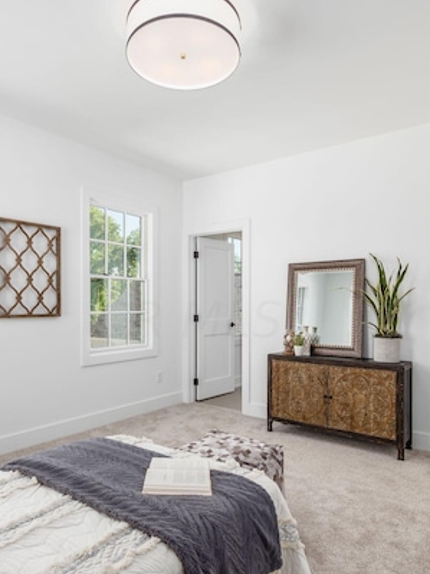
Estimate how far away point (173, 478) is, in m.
1.607
